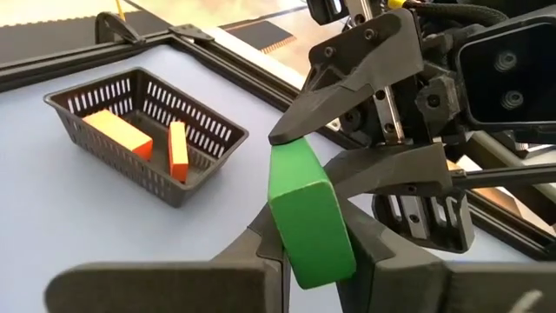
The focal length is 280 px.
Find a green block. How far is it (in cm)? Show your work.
Position in the image: (304, 204)
Edge pixels: (275, 222), (337, 203)
Apparent size = sqrt((337 - 275)**2 + (222 - 203)**2) = 65 px
Real size ~ 1.5 cm
Depth = focal length * real size / apparent size = 280 * 1.5 / 65 = 6.5 cm
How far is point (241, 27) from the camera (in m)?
3.21
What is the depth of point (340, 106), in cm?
12.6
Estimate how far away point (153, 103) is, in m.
0.33
